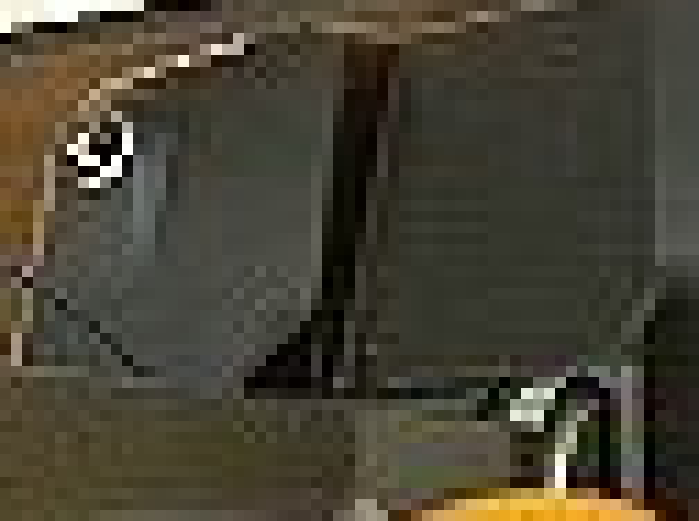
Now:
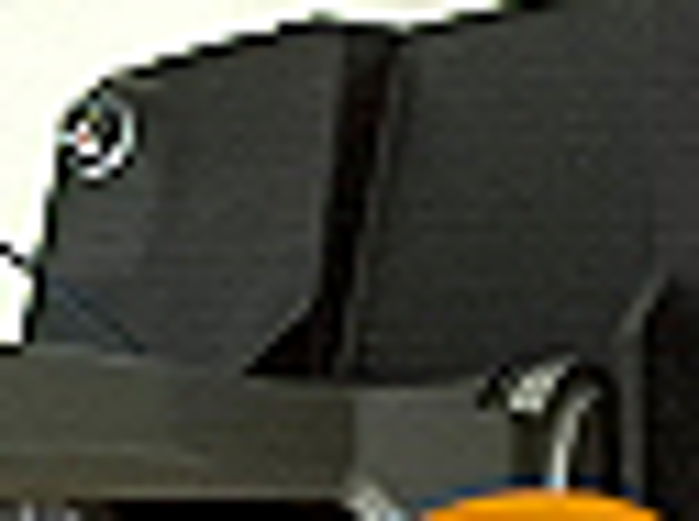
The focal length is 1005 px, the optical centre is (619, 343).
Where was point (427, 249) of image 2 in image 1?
[426, 259]
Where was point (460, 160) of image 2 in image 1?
[459, 170]
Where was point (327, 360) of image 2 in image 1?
[327, 370]
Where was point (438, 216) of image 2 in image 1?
[437, 226]
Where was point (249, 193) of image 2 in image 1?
[249, 204]
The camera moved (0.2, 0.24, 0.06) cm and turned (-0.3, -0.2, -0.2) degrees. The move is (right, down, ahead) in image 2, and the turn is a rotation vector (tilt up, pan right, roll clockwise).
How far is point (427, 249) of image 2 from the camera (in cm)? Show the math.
Same point in image 1: (426, 259)
Lens distortion: small
With the camera's turn undone = (426, 259) rotated by (0.3, 0.2, 0.2) degrees = (430, 253)
Shift in y = 253 − 249 = 4 px, too small to triangulate
Depth ≈ 57.0 cm
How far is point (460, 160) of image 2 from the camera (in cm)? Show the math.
Same point in image 1: (459, 170)
Lens distortion: small
With the camera's turn undone = (459, 170) rotated by (0.3, 0.2, 0.2) degrees = (463, 164)
Shift in y = 164 − 160 = 4 px, too small to triangulate
Depth ≈ 58.3 cm
